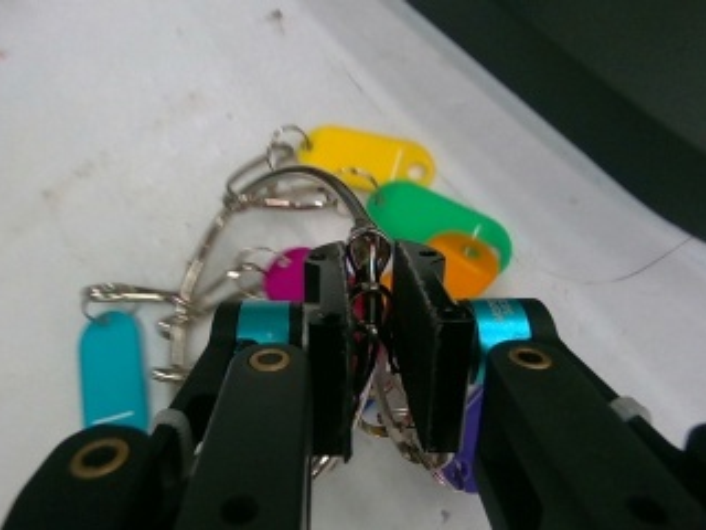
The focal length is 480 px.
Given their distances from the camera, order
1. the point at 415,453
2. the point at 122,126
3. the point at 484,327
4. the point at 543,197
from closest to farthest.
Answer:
the point at 484,327 < the point at 415,453 < the point at 543,197 < the point at 122,126

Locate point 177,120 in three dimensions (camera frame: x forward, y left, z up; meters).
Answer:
(0.187, 0.070, 0.058)

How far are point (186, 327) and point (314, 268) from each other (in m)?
0.076

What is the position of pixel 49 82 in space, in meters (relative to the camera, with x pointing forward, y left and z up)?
(0.203, 0.135, 0.081)

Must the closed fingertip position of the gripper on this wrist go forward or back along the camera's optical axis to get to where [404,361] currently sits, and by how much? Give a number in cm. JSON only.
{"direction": "back", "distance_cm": 1.7}

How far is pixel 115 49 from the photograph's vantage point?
0.671ft

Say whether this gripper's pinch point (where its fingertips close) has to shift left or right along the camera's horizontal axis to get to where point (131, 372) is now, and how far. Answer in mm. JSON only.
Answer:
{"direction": "left", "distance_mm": 72}

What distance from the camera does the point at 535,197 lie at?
6.29 inches

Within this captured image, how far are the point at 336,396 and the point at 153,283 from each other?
10.8cm

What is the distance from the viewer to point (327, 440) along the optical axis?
8.2 cm

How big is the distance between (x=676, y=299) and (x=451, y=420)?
0.100m

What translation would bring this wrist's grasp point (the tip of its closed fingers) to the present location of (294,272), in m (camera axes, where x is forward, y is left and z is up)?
(0.034, 0.019, 0.004)

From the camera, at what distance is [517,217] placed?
158 millimetres

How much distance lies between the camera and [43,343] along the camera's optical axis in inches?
6.30

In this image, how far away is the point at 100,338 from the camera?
15.4cm

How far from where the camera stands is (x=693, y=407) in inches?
5.30

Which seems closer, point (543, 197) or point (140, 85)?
point (543, 197)

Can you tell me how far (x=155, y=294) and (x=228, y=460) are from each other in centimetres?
12.4

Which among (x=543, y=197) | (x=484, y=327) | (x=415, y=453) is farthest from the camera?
(x=543, y=197)

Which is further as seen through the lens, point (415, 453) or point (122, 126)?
point (122, 126)

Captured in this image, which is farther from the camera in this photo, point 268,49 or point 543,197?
point 268,49

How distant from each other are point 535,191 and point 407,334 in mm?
91

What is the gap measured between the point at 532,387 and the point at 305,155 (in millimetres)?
130

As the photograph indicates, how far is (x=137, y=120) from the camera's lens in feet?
0.621

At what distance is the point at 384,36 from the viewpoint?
0.189 meters

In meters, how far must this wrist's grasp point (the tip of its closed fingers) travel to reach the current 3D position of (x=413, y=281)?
0.025

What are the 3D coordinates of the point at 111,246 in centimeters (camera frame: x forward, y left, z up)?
(17.0, 8.9, 0.7)
